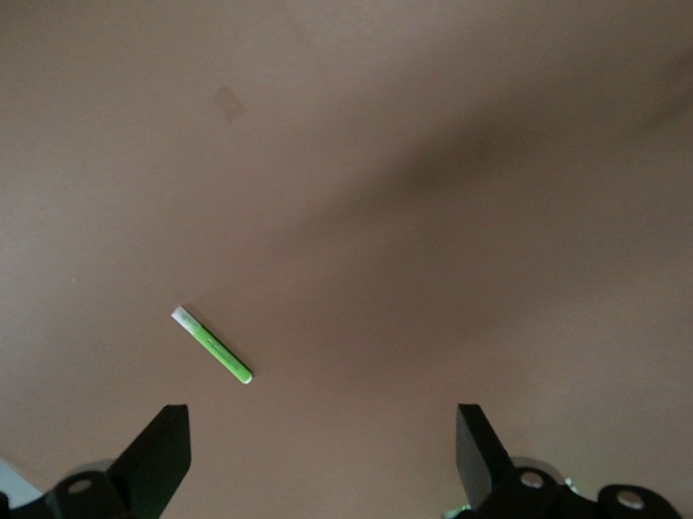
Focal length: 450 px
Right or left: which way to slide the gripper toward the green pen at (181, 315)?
Left
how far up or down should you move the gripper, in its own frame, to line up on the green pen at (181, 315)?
5.9 cm down
